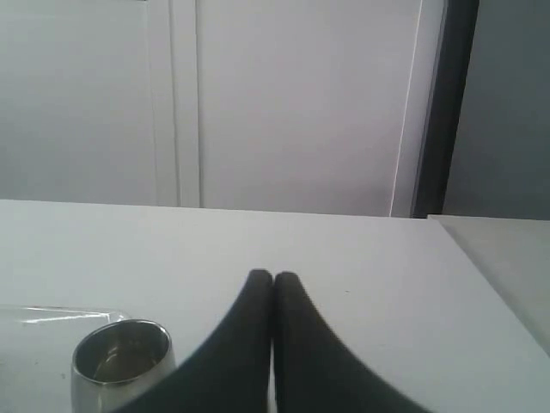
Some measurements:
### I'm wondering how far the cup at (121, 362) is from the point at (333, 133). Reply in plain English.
I get 0.674 metres.

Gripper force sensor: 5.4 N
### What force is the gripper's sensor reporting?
5.4 N

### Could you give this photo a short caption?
Metal cup on a white tabletop

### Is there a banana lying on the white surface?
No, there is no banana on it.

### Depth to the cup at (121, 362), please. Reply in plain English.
Depth: 0.333 metres.

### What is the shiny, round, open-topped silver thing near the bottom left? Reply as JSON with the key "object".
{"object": "metal cup"}

